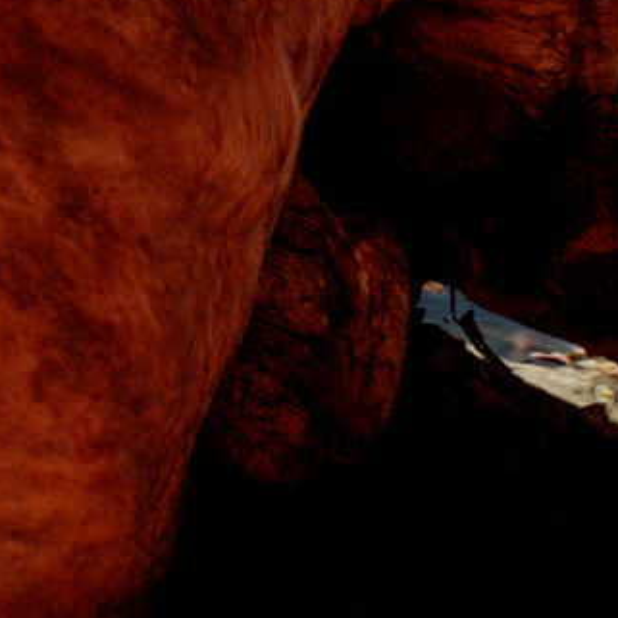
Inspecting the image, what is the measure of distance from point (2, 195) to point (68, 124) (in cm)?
114

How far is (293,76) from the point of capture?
9760 millimetres

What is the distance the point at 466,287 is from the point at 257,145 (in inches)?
528

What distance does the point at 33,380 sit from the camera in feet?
21.3

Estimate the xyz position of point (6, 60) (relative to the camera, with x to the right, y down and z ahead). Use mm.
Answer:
(-3328, -2730, 6028)

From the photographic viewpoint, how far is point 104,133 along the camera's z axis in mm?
6746

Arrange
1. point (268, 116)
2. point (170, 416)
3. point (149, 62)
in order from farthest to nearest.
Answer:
1. point (268, 116)
2. point (170, 416)
3. point (149, 62)

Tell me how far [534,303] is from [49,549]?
1568cm

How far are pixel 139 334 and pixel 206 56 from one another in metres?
3.59

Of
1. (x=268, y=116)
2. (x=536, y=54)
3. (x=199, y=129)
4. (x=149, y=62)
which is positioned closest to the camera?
(x=149, y=62)

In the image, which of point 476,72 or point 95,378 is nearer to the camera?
point 95,378

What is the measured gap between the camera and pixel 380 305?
637 inches

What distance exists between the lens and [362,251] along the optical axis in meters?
16.5

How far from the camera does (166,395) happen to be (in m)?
7.66

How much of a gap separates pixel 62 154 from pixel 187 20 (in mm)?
2385

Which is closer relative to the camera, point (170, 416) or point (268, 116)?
point (170, 416)

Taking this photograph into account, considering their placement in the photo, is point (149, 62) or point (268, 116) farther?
point (268, 116)

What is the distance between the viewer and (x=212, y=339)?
865cm

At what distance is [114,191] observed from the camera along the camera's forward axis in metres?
6.98

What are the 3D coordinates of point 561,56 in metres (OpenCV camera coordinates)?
(6.48, -6.72, 16.85)

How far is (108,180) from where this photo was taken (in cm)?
690

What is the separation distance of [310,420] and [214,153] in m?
8.36

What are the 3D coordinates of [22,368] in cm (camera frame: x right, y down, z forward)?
(-311, 65, 638)
